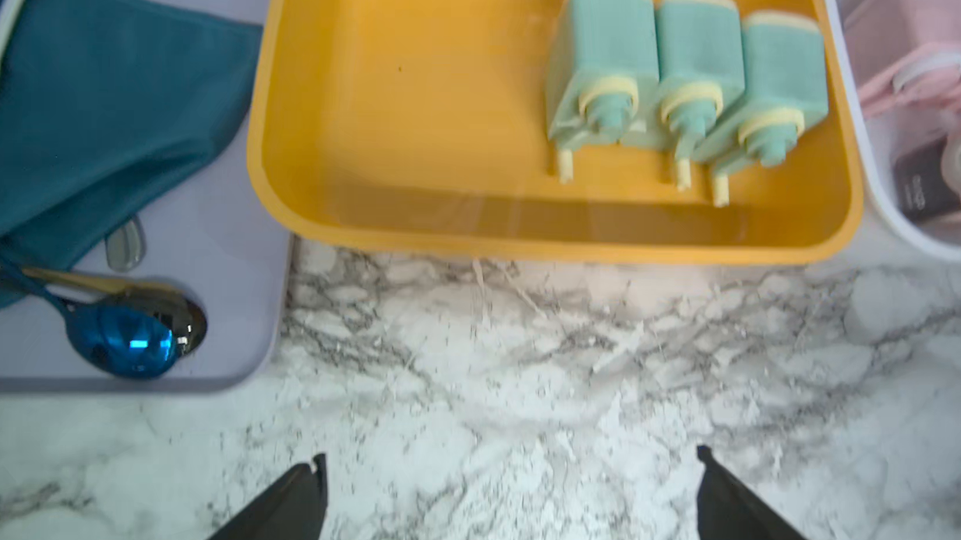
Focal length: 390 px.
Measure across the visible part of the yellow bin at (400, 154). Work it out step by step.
True size ≈ 34.2 cm
Opposite edges: (256, 84), (842, 84)
Size in the image = 842 - 256 = 586 px
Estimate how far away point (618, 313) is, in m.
0.269
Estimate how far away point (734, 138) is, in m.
0.265
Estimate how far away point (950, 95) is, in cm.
30.5
